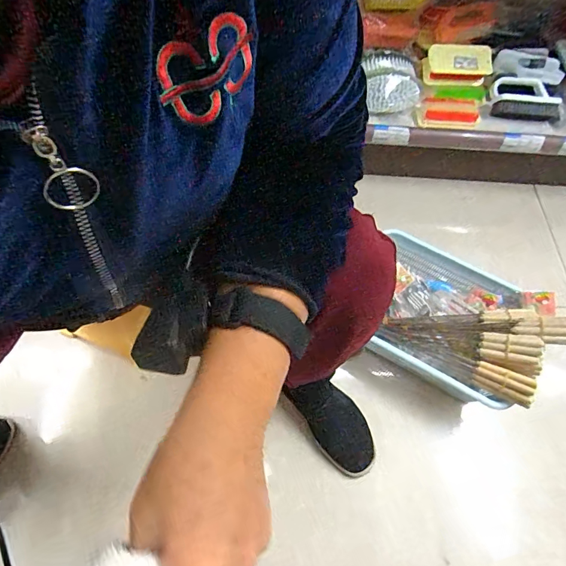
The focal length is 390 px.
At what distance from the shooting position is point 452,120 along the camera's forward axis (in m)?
0.940

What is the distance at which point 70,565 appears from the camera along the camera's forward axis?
0.586m

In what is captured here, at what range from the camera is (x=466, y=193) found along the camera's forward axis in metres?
1.148

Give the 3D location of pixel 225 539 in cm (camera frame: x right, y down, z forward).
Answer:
(-2.8, 12.5, 19.1)

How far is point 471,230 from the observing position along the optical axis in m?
1.116

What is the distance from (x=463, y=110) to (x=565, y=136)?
0.227m

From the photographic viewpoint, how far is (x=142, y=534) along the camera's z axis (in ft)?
0.656

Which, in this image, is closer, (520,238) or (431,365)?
(431,365)

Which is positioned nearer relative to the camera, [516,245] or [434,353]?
[434,353]

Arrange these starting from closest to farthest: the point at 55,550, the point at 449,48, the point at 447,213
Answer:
the point at 55,550 < the point at 449,48 < the point at 447,213

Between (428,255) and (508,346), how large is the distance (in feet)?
0.879

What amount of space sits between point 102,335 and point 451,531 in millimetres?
666

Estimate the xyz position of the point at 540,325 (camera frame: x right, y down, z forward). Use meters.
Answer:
(0.419, 0.069, 0.637)

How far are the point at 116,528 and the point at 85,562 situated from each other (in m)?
0.057

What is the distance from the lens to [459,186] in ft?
3.828

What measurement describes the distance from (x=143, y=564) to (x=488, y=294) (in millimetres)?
757

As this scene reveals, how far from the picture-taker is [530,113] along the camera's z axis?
2.925ft

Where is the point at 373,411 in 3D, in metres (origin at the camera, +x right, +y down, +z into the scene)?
(0.172, 0.246, 0.747)

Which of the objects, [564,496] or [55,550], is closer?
[55,550]

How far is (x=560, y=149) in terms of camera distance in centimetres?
89.2

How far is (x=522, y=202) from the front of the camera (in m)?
1.034

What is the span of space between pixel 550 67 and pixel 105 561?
1151mm

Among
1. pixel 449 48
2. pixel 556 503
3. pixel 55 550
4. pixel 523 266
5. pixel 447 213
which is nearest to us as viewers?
pixel 55 550
